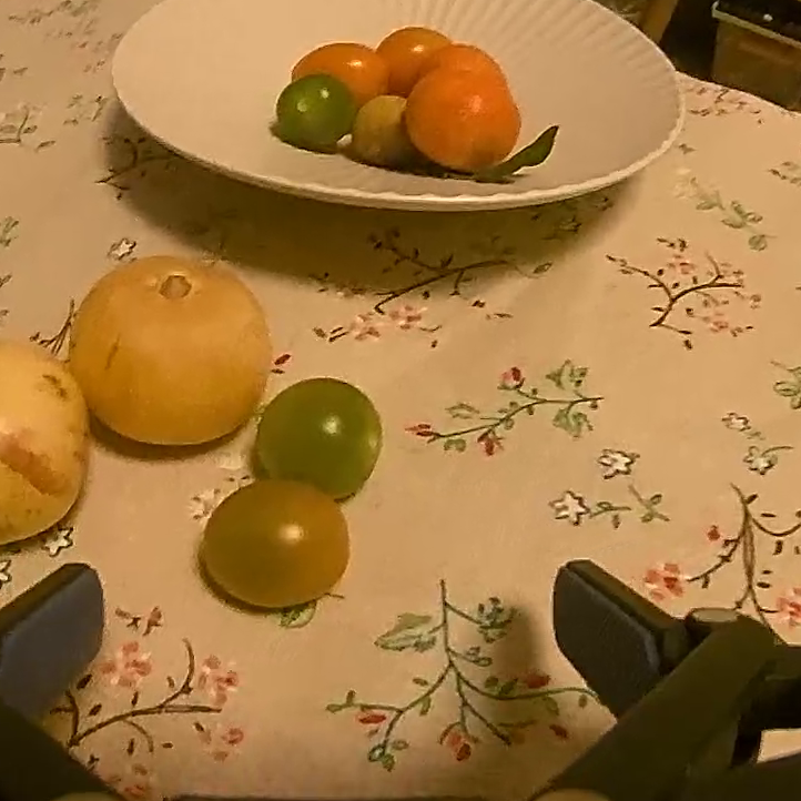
- With the camera held level facing south, which way from centre lies the white fluted plate located at (x=201, y=73), west or east?
= east
- Of the two ends of the x-interval covering the green fruit located at (x=318, y=434) and the little fruit located at (x=170, y=348), which, right or left, is set by the little fruit located at (x=170, y=348)?
= left
- Cropping slivers off the image's lower edge, which object is lost sooner, the brownish-green tomato located at (x=275, y=549) or the little fruit located at (x=170, y=348)?
= the brownish-green tomato
- Suppose the green fruit located at (x=318, y=434) got nudged directly away from the little fruit located at (x=170, y=348). Would it move to the right or left in the image?
= right
